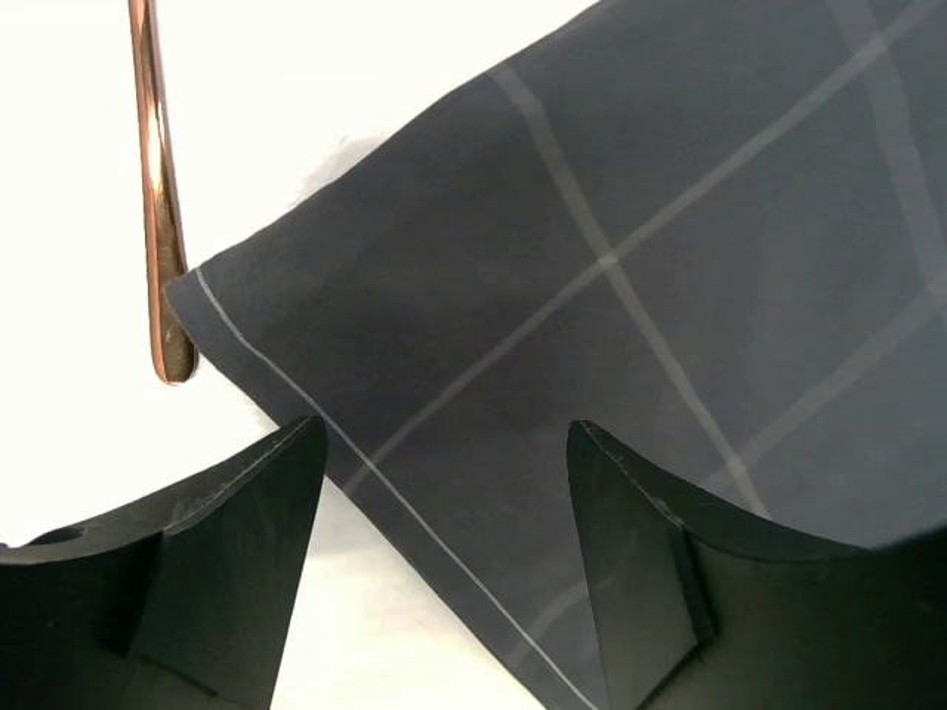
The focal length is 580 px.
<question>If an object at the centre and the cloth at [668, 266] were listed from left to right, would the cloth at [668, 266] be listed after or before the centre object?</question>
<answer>after</answer>
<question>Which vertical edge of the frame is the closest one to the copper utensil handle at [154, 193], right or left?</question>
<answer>left</answer>
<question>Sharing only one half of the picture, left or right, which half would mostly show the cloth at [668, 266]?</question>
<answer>right</answer>
